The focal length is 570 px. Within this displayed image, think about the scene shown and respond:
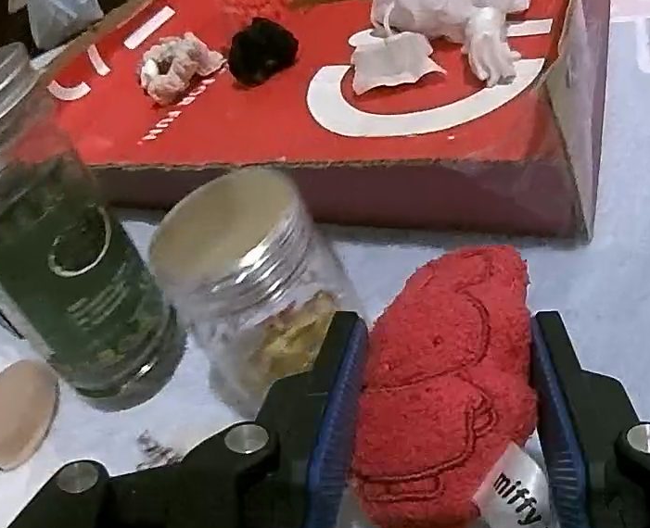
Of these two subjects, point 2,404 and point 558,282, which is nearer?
point 558,282

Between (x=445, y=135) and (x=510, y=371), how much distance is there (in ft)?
0.56

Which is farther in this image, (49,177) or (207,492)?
(49,177)

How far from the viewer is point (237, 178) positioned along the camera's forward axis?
5.70 inches

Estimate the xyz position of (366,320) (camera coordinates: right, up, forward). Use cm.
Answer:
(1.3, -1.8, 18.1)

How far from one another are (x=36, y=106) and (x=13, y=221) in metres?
0.04

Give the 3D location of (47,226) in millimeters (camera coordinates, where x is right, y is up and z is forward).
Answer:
(-87, 9, 164)

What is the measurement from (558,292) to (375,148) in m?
0.12

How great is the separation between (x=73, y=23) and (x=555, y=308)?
1.48 m

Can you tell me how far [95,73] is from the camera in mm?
399

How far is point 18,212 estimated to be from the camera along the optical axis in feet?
0.51

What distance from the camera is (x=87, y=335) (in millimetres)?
184

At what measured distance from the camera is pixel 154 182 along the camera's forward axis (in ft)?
0.83

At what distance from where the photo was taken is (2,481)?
19.9cm

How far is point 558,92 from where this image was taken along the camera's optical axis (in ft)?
0.47

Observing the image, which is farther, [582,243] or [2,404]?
[2,404]

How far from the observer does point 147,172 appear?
9.68 inches

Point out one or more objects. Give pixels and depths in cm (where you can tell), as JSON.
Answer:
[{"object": "shorter clear jar", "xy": [261, 295]}, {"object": "round tan puff", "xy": [12, 416], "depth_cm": 21.4}, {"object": "box", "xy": [577, 110], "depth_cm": 16.0}, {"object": "red plush towel", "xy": [447, 388], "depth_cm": 10.0}]
